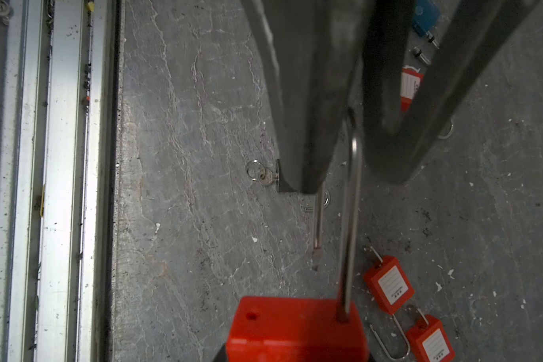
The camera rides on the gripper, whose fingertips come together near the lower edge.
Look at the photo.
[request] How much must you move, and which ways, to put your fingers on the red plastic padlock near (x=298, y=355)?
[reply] 0.002 m right, 0.020 m up, 0.014 m back.
